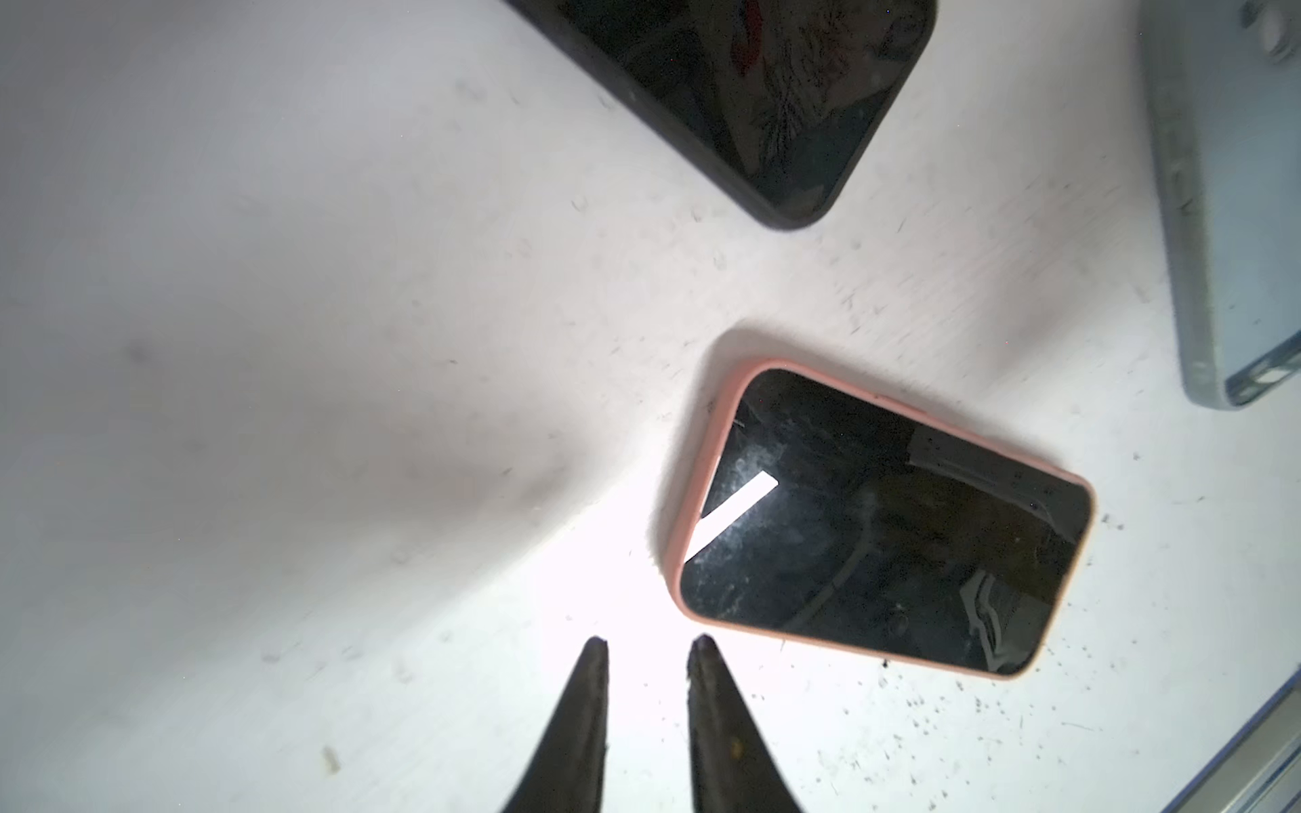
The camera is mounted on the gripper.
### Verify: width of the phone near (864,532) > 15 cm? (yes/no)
no

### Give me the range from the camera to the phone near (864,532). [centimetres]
14.2 cm

